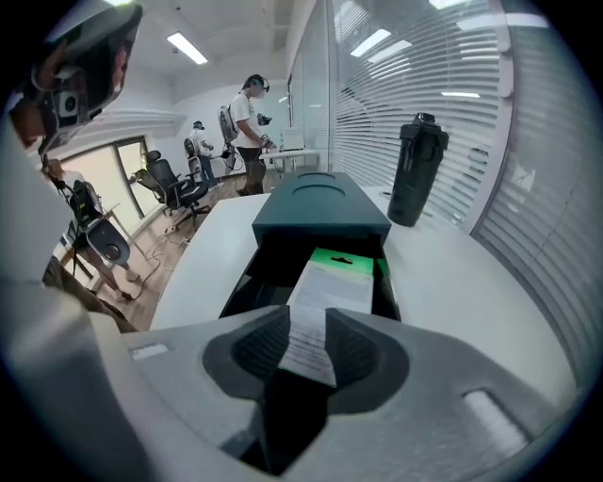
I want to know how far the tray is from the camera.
About 12.5 centimetres
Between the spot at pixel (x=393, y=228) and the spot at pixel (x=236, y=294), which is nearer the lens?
The spot at pixel (x=236, y=294)
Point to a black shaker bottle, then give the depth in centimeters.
(x=416, y=169), 19.3 centimetres
